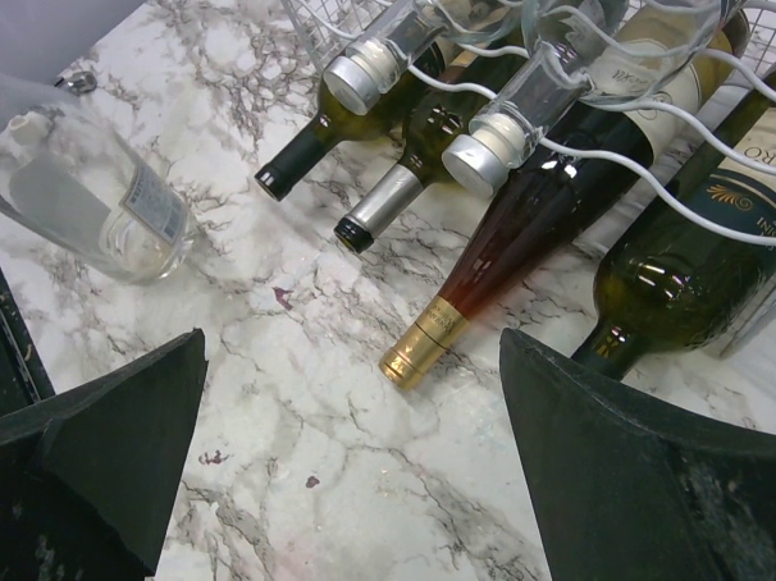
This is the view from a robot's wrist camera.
Query: How much lateral travel brings the tool tip in line with the dark green bottle at (675, 280)?
A) right 169 millimetres B) left 169 millimetres
Result: A
Query: From the camera, how far is the dark green bottle at (675, 280)?
A) 385 millimetres B) 266 millimetres
Result: B
